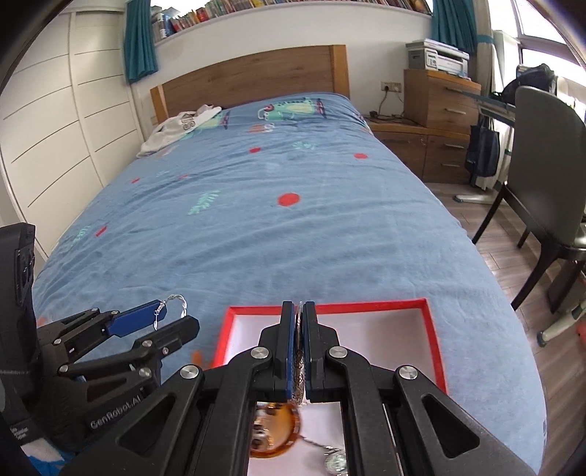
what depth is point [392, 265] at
Roughly 0.279 metres from the viewpoint.
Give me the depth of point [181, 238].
Roughly 0.385 metres.
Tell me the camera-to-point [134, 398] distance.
About 0.064 metres.
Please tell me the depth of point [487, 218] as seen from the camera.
Estimated at 0.750 metres.
